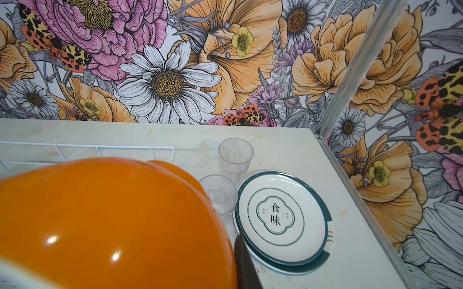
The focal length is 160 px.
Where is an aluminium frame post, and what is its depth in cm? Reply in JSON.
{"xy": [351, 75], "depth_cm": 49.0}
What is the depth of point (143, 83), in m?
0.51
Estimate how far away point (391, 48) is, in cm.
40.4
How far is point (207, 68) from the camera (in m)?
0.49
